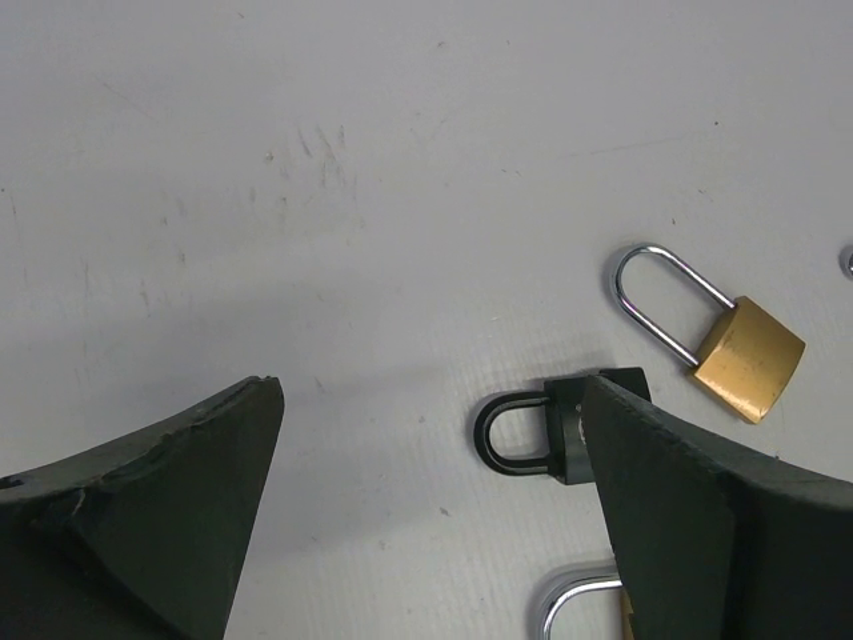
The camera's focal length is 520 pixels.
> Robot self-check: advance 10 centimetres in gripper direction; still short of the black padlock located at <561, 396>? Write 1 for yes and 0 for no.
0
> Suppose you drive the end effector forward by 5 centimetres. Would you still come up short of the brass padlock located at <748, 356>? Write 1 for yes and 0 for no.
1
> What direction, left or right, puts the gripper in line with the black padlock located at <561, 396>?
right
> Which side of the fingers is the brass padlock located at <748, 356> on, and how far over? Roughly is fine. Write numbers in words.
right seventeen centimetres
